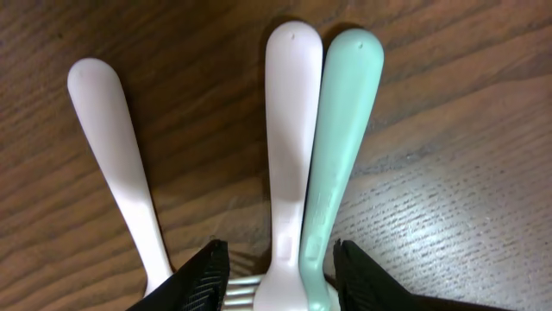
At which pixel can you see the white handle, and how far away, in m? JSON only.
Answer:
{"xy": [289, 130], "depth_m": 0.115}

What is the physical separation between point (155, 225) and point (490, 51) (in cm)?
16.2

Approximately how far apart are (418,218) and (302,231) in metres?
0.054

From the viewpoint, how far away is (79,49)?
4.53 inches

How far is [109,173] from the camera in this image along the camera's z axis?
0.123 m

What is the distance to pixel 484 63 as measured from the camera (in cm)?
11.1

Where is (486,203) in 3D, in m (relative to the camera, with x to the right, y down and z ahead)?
(0.094, 0.021, 0.125)

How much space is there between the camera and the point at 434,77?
113mm

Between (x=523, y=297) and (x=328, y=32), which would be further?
(x=523, y=297)

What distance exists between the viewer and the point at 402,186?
0.125 m

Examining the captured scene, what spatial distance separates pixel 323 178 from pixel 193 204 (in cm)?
6.1

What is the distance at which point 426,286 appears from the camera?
0.137m

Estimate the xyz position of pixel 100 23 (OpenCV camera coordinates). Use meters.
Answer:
(-0.072, -0.053, 0.112)

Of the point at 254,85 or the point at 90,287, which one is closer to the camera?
the point at 254,85

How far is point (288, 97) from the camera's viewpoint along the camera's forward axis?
111 millimetres

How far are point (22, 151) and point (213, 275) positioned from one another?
115mm

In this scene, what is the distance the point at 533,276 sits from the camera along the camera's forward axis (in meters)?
0.134
